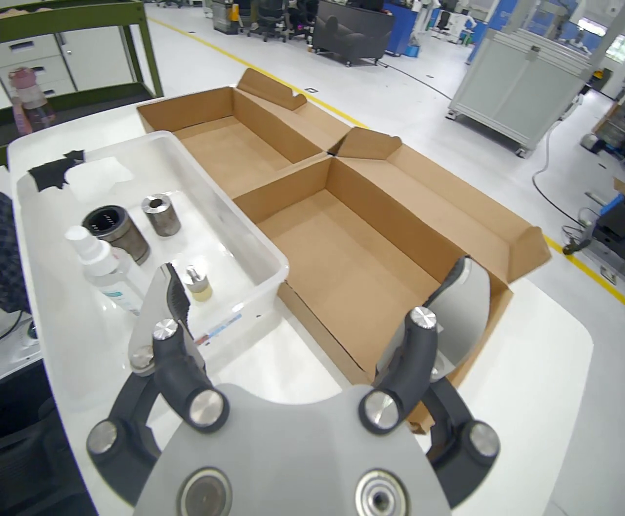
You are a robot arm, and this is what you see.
farther from camera: the surface at (x=310, y=57) or the surface at (x=406, y=374)?
Answer:
The surface at (x=310, y=57).
farther from camera: the surface at (x=333, y=226) or the surface at (x=551, y=174)?
Answer:
The surface at (x=551, y=174).
farther from camera: the surface at (x=371, y=254) or the surface at (x=524, y=126)?
Answer:
The surface at (x=524, y=126).
Give the 3D distance separating the surface at (x=406, y=374) and the surface at (x=333, y=226).
Answer:
33.7 cm.
Roughly how far is the surface at (x=336, y=129) from the surface at (x=524, y=126) in the actual scene?
Answer:
257.7 cm.
Could you check if the surface at (x=336, y=129) is closer to the camera than 100 cm?
Answer:
Yes.
What's the length of the vector from the surface at (x=371, y=254) to the surface at (x=310, y=57)?
Answer:
387.2 cm.
